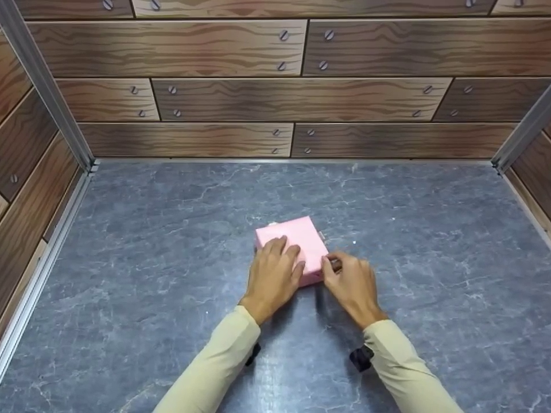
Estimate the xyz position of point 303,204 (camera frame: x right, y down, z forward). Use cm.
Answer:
(6.8, -0.4, 78.9)

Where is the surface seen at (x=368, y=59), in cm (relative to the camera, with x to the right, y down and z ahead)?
(20.3, -32.6, 70.6)

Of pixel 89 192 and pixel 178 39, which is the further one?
pixel 89 192

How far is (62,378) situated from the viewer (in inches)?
20.28

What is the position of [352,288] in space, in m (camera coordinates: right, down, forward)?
(0.125, 0.134, 0.529)

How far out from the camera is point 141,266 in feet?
2.145

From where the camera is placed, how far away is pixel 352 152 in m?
0.909

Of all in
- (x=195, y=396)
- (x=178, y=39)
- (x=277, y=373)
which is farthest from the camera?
(x=178, y=39)

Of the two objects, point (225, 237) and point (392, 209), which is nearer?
point (225, 237)

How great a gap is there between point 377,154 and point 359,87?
0.228m

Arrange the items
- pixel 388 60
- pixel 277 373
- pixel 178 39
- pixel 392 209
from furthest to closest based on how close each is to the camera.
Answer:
1. pixel 392 209
2. pixel 388 60
3. pixel 178 39
4. pixel 277 373

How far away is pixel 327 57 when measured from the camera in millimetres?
697

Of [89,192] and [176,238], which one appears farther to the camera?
[89,192]

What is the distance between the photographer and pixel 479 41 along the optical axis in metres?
0.698

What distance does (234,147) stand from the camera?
883mm

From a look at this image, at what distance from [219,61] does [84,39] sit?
290 millimetres

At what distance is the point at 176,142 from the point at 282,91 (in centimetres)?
32.7

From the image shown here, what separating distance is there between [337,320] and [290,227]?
0.658 ft

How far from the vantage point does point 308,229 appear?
66.0 centimetres

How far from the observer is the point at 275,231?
654 millimetres

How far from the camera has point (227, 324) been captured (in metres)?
0.459

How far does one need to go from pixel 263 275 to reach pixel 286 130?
45.2cm

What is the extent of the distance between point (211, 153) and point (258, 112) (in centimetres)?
19.6
